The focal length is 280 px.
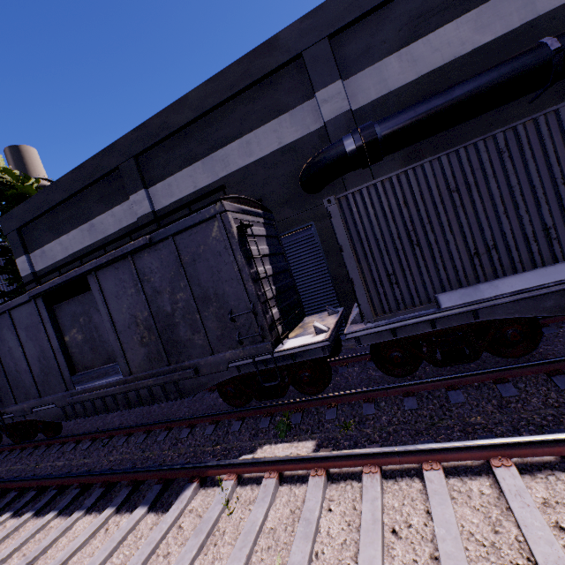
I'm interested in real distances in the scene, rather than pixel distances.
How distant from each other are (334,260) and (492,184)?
6.01 m

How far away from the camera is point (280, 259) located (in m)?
8.27

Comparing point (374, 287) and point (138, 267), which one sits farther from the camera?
point (138, 267)

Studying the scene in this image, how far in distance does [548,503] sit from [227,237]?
5913 millimetres

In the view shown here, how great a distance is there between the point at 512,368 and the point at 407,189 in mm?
3654

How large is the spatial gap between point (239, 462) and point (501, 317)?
16.8 ft

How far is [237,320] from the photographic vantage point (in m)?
6.25

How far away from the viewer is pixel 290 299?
26.3 ft

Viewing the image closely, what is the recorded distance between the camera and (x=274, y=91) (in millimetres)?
10320

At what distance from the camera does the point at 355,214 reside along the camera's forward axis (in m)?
5.51

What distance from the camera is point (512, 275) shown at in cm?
481

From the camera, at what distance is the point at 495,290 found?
4828 millimetres

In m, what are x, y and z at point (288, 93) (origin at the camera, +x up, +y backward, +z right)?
(6.82, -10.18, 0.21)

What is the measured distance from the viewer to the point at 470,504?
309cm

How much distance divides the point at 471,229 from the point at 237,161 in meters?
8.88

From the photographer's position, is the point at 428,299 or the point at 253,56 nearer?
the point at 428,299

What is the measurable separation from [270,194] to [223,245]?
5.52 metres

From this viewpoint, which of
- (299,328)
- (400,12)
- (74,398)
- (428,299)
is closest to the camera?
(428,299)

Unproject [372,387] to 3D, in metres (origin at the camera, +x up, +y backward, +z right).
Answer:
(-2.15, -5.75, 1.84)

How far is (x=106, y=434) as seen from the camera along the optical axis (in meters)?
8.59

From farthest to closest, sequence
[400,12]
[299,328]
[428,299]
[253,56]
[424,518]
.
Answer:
[253,56]
[400,12]
[299,328]
[428,299]
[424,518]

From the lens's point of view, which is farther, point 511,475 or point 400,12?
point 400,12

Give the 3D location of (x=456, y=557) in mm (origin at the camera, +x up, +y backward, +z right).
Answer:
(-2521, -2590, 1598)
